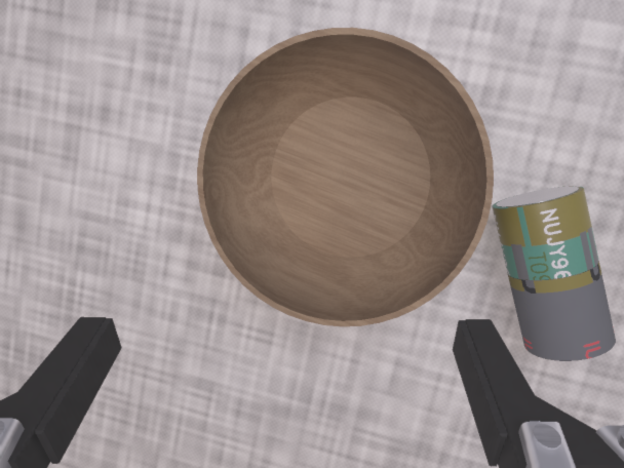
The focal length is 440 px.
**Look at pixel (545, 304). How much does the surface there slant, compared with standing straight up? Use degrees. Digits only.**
58

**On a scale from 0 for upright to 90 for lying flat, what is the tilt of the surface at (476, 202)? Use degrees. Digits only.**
8

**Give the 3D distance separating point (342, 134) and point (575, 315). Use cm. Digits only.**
11.4

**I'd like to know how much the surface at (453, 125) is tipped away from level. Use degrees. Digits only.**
67

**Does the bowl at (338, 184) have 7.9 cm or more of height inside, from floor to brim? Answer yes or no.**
no

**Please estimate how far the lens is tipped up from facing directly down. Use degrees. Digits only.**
14

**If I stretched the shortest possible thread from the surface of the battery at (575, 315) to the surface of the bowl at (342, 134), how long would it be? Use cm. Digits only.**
1.1

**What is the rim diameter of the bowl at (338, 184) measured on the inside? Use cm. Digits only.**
10.1

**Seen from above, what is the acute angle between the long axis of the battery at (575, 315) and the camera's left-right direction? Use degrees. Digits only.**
74

